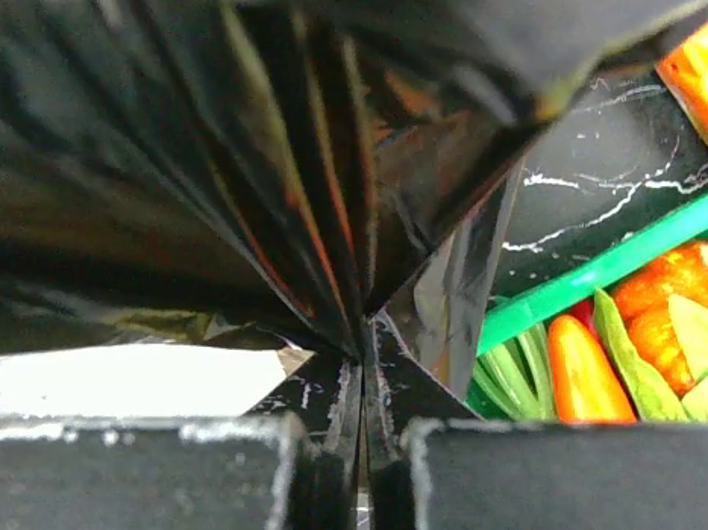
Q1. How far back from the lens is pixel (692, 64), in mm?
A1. 254 mm

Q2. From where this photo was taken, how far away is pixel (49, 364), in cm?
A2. 28.8 cm

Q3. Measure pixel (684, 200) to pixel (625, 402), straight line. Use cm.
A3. 12.3 cm

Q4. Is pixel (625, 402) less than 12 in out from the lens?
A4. yes

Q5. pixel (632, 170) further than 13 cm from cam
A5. yes

